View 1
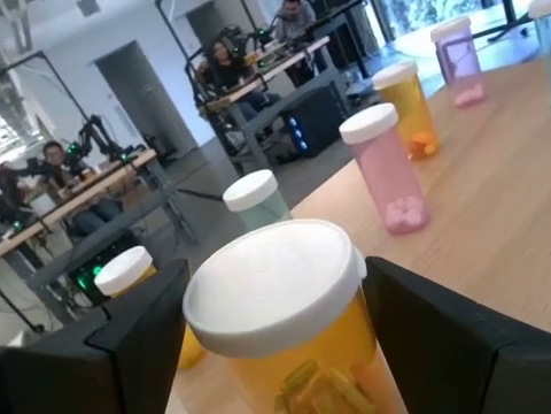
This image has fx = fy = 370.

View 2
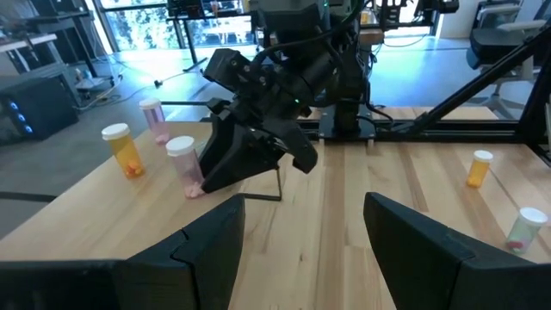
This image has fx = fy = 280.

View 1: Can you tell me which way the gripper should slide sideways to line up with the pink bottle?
right
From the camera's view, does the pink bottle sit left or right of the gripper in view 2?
left
